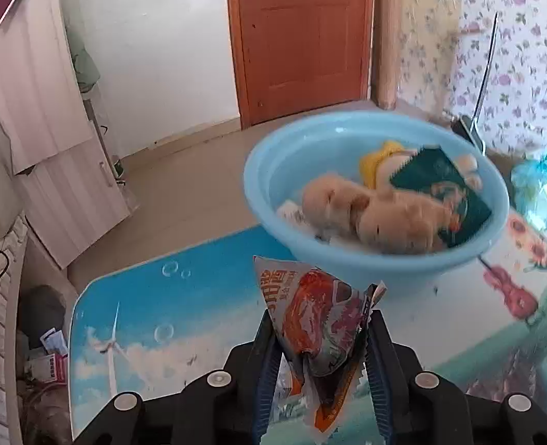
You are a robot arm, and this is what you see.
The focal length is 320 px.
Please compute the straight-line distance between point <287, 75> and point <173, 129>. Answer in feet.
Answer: 2 ft.
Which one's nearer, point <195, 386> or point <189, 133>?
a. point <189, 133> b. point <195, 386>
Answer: b
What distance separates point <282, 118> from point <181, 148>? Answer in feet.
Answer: 2 ft.
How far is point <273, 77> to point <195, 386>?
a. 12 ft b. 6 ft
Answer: b
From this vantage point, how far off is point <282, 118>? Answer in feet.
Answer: 6 ft.
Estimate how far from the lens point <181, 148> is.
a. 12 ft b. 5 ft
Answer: b
